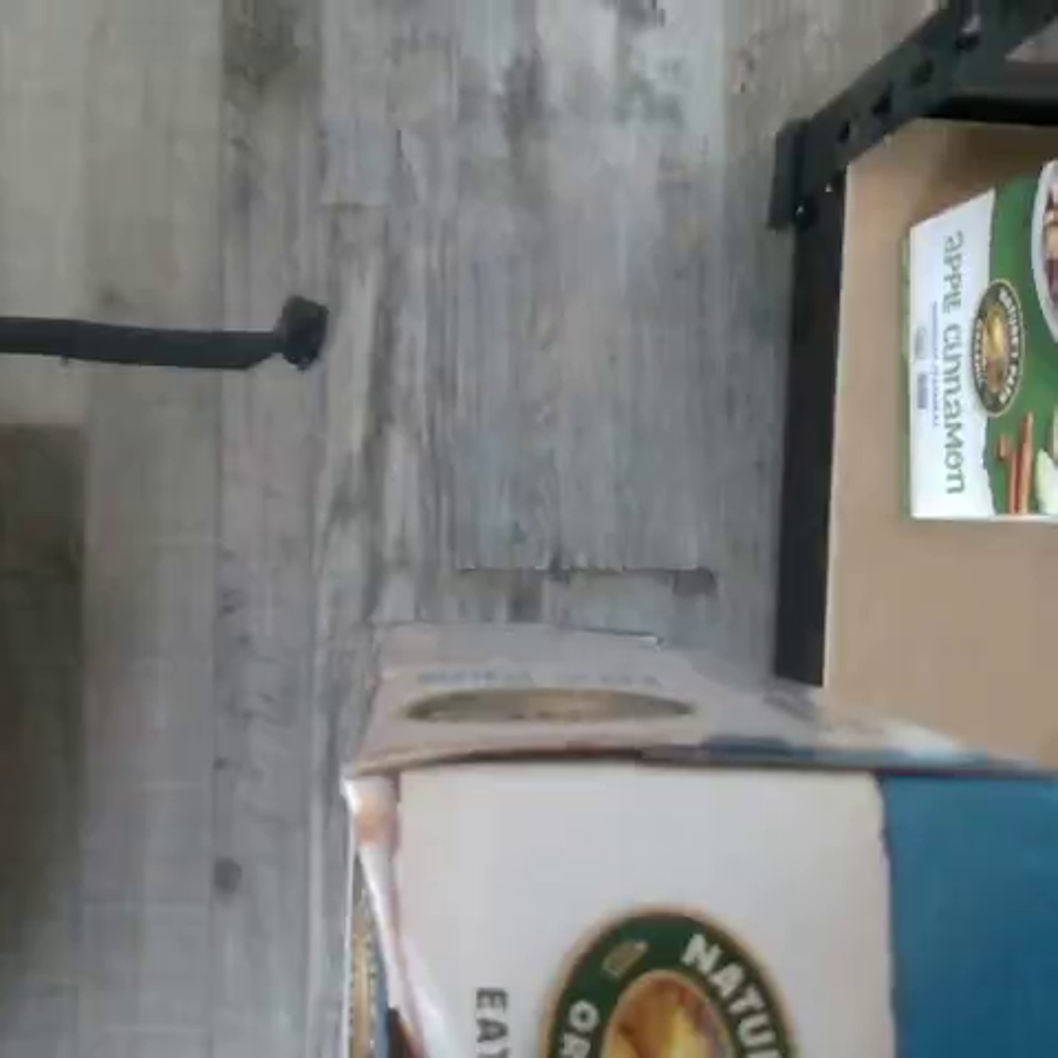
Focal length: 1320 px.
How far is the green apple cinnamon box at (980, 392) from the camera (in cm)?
50.2
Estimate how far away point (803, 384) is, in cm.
63.0
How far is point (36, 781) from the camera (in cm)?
65.7
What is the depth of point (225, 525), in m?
0.656
